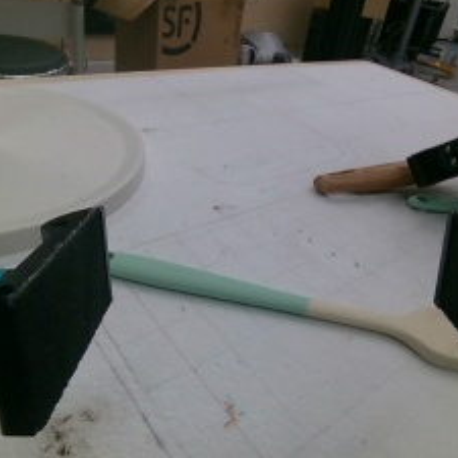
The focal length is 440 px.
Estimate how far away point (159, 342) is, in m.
0.183
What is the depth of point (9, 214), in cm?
22.1
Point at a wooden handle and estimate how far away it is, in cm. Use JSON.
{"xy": [377, 178], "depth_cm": 31.5}
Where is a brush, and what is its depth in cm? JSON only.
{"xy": [420, 328], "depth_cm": 20.2}
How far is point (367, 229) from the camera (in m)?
0.283
